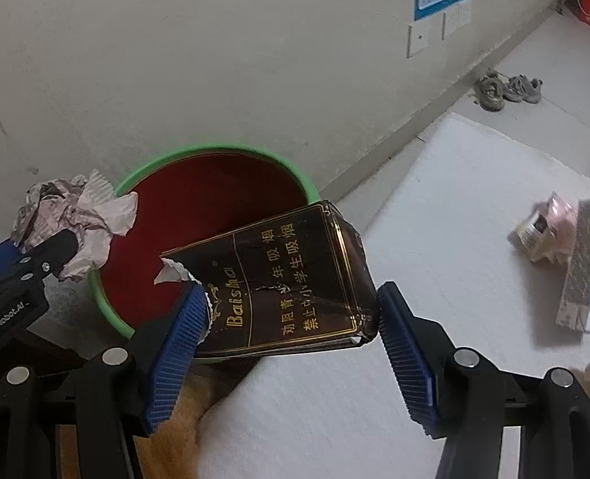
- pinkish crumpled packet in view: 1
